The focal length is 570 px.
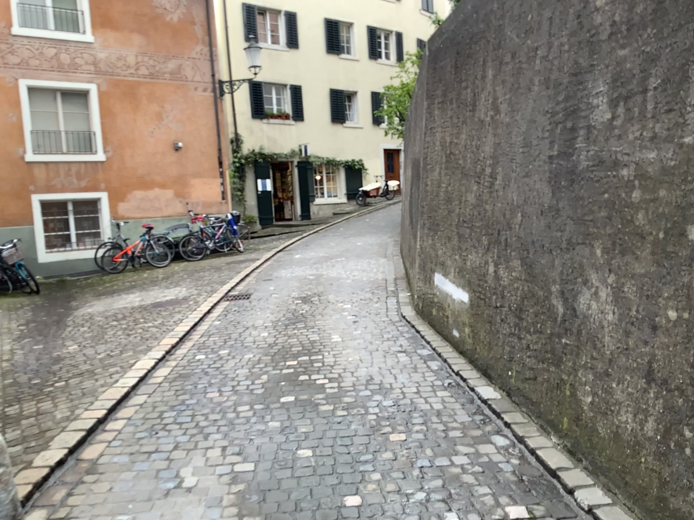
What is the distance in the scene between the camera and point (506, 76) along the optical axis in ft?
12.1

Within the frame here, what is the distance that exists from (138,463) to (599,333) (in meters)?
2.41

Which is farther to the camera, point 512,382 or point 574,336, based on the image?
point 512,382

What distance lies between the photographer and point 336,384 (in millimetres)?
4113

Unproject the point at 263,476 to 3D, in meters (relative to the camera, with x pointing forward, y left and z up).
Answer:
(2.86, 0.39, -1.08)

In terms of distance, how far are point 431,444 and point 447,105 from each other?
3005mm

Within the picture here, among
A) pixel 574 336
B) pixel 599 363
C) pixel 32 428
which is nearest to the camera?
pixel 599 363

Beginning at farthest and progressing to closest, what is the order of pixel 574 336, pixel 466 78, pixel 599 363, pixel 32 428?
pixel 466 78
pixel 32 428
pixel 574 336
pixel 599 363

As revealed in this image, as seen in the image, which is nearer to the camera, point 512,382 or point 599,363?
point 599,363

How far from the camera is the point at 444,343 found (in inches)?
190

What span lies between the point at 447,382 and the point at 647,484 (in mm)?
1837

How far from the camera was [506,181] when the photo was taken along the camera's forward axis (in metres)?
3.65

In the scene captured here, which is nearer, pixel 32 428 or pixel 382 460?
pixel 382 460

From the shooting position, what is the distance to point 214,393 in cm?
407

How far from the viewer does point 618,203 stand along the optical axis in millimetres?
2508

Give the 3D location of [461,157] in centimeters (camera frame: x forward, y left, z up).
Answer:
(454, -95, 82)

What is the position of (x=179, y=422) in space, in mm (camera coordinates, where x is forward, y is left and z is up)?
(3566, 1010, -1011)

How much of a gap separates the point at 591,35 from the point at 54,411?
3856 mm

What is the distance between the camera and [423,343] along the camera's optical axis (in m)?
4.94

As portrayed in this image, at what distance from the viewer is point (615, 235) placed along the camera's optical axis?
2518 millimetres

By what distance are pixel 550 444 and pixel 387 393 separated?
1.22 m

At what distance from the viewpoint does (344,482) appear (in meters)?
2.78

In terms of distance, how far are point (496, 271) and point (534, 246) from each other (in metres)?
0.56
